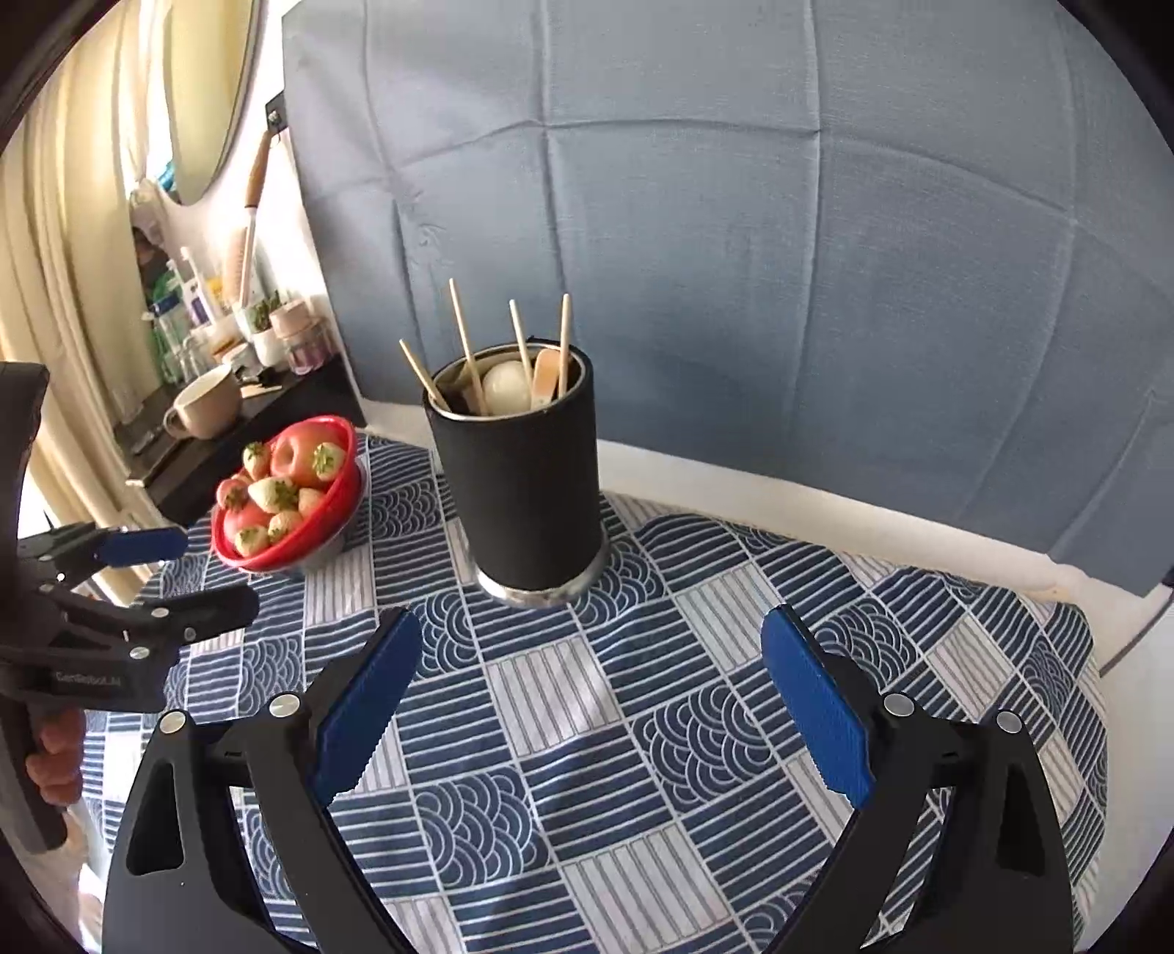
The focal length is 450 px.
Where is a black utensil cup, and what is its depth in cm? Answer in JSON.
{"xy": [523, 475], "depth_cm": 25.9}
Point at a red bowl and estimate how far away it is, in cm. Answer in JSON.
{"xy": [340, 501], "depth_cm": 33.6}
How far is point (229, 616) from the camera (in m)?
0.128
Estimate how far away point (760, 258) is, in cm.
28.0
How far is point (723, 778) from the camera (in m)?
0.224
